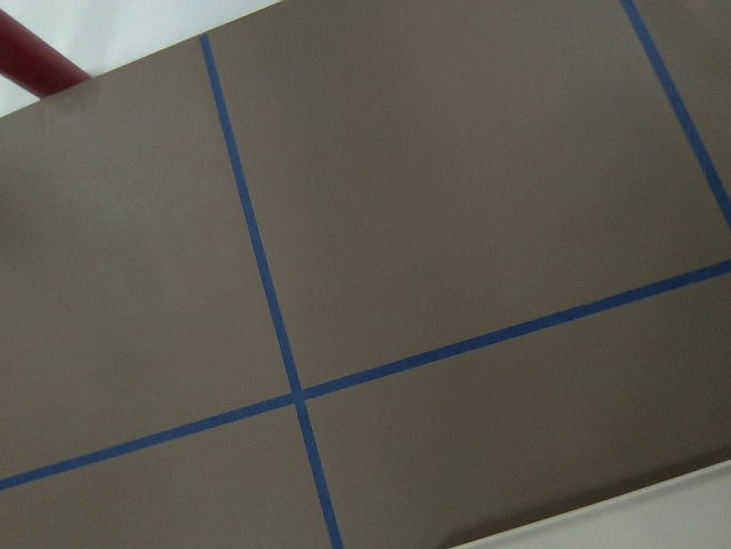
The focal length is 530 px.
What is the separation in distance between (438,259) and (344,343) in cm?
11.4

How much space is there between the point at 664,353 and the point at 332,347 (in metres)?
0.278

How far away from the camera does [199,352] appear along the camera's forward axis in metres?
0.508

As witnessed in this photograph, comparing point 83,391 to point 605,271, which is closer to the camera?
point 605,271

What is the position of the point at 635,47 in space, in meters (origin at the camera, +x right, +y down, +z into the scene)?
(0.243, -0.207, 0.476)

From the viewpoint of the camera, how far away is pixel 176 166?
546 millimetres

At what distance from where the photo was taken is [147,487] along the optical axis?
0.496 meters

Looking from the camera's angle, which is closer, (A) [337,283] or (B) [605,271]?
(B) [605,271]

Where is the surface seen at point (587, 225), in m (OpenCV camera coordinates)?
(0.191, -0.045, 0.459)

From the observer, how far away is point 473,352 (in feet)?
1.510

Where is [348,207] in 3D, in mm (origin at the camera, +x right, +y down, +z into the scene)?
(-16, -66, 504)

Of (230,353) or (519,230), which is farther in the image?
(230,353)

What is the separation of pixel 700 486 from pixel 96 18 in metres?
0.874

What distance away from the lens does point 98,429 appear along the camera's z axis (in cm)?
51.5

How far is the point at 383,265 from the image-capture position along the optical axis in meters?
0.488

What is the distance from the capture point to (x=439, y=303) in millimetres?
473

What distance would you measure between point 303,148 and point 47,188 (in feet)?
0.946

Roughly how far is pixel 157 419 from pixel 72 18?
1.915ft

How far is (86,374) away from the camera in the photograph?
1.728 ft

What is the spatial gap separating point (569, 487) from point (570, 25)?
1.340 ft

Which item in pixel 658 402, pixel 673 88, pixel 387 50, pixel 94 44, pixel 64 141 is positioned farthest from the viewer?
pixel 94 44

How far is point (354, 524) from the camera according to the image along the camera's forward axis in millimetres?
456

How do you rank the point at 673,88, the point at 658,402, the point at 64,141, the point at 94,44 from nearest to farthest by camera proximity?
the point at 658,402 < the point at 673,88 < the point at 64,141 < the point at 94,44
